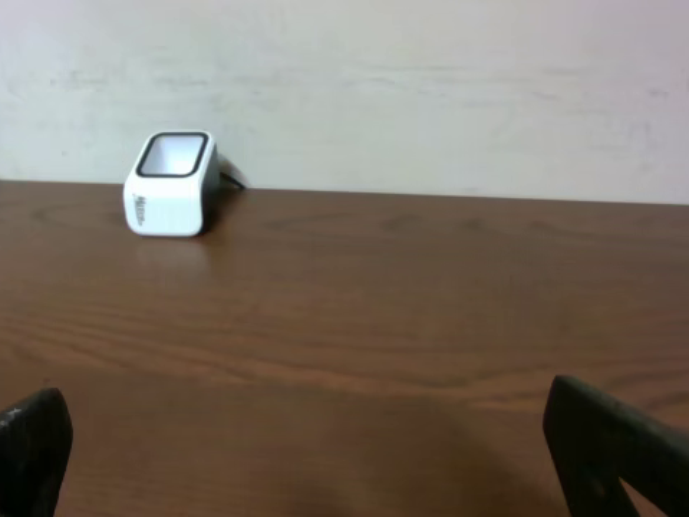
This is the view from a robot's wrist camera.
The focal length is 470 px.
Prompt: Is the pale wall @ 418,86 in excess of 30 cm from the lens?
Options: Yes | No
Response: Yes

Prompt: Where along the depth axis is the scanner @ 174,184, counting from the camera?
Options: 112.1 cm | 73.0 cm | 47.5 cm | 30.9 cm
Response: 47.5 cm

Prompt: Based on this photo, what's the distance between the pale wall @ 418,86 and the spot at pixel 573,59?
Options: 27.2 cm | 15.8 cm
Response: 15.8 cm

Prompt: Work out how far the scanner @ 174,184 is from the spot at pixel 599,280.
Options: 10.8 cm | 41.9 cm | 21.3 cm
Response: 41.9 cm

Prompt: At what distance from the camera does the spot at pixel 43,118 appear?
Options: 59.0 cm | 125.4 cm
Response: 59.0 cm

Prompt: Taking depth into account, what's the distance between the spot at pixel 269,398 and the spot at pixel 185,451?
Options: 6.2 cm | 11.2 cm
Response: 6.2 cm

